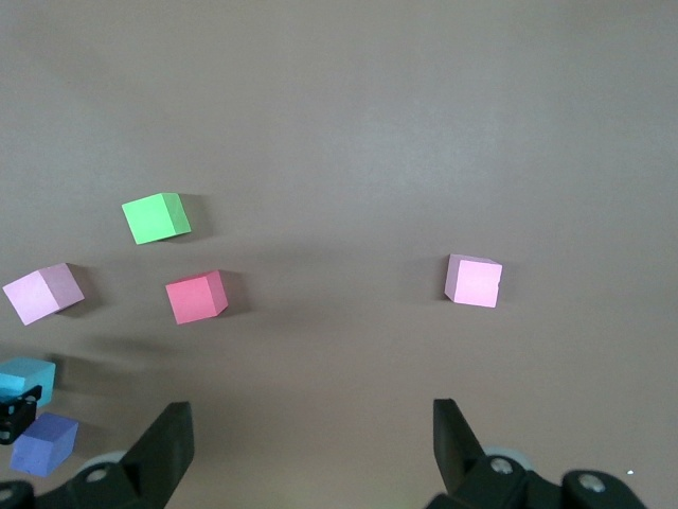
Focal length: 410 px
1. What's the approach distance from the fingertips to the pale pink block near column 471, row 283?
About 15.8 inches
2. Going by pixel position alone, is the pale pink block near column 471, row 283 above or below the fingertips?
Above
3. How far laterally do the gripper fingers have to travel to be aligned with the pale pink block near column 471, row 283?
7.7 inches right
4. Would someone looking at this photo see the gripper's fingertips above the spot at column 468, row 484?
Yes
